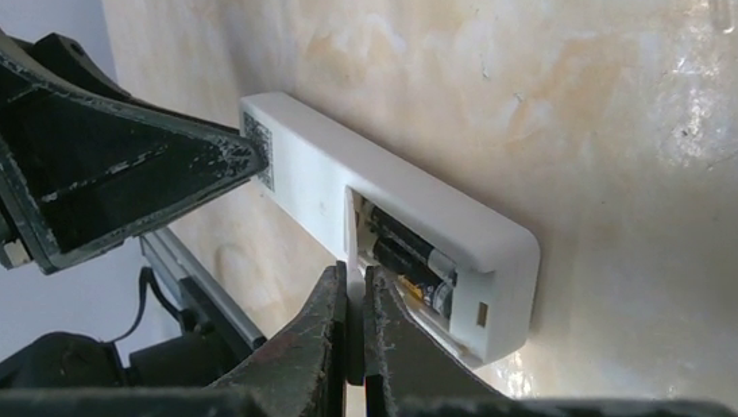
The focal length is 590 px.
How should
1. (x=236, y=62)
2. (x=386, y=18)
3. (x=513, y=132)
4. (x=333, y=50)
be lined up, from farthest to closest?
(x=236, y=62) > (x=333, y=50) > (x=386, y=18) > (x=513, y=132)

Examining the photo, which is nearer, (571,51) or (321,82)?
(571,51)

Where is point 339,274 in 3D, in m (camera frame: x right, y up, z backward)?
(-0.007, -0.015, -0.136)

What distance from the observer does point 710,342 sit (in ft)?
0.36

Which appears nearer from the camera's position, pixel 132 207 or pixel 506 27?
pixel 506 27

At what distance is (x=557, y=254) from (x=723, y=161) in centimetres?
4.6

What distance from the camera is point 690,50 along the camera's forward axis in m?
0.10

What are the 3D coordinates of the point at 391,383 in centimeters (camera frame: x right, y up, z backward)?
(0.3, -2.3, -7.7)

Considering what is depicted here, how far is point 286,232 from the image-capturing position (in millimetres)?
285

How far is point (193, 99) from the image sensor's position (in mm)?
367

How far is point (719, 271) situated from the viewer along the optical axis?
0.343 ft

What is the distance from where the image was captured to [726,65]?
0.309ft

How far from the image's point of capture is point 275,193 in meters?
0.22

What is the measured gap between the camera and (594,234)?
0.13 metres

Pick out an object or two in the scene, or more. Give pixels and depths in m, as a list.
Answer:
- dark batteries (409, 257): 0.155 m

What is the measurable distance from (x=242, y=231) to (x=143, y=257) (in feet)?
1.32

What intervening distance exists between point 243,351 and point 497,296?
285 mm

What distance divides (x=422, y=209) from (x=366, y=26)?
6.7 cm
